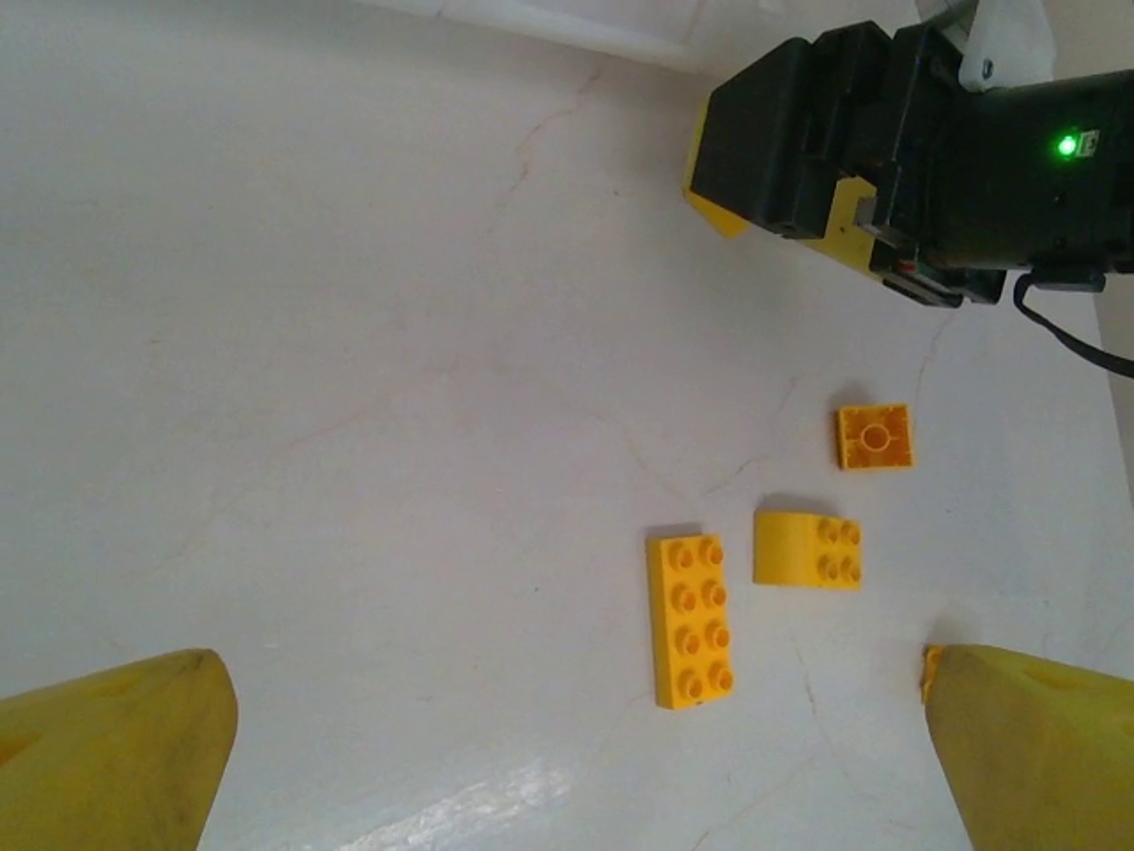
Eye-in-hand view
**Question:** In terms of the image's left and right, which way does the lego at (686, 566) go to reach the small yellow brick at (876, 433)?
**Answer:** right

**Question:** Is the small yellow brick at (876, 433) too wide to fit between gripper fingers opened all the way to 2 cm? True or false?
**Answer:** true

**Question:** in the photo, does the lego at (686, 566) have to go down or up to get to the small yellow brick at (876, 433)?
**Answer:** up

